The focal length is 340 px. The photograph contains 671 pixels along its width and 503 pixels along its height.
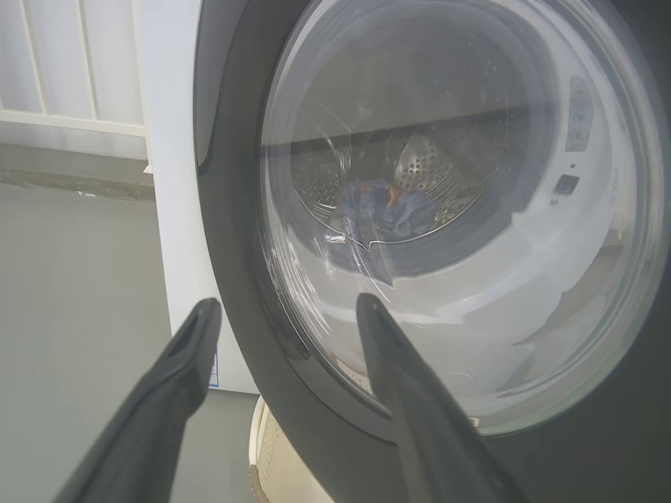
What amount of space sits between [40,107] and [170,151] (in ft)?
3.232

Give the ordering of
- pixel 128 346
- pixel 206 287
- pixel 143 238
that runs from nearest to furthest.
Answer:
pixel 206 287, pixel 128 346, pixel 143 238

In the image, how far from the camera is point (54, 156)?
1060 millimetres

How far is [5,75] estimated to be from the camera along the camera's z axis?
87.6cm

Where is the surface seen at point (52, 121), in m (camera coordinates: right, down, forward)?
(-0.892, -0.411, 0.959)

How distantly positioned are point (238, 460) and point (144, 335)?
0.326 m

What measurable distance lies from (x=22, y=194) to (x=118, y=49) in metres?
0.592

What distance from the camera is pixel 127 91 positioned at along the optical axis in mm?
938

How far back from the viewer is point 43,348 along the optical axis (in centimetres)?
59.0

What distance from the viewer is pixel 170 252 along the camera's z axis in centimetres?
42.9

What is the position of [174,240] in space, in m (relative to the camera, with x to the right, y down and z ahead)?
(-0.206, -0.013, 0.421)

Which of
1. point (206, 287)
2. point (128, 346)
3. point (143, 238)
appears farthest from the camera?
point (143, 238)

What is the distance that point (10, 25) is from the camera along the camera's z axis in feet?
2.647

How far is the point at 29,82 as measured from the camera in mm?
894

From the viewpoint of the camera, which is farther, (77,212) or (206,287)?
(77,212)

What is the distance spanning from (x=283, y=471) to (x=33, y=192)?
119.9 centimetres

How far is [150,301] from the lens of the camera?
0.741m

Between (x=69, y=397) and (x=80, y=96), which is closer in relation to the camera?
(x=69, y=397)

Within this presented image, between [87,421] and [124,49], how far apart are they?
3.103 ft

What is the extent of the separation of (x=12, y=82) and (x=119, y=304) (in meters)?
0.822

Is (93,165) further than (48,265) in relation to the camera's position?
Yes

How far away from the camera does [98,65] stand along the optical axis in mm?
888

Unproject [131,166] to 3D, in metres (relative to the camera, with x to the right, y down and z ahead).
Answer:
(-0.698, -0.291, 1.093)
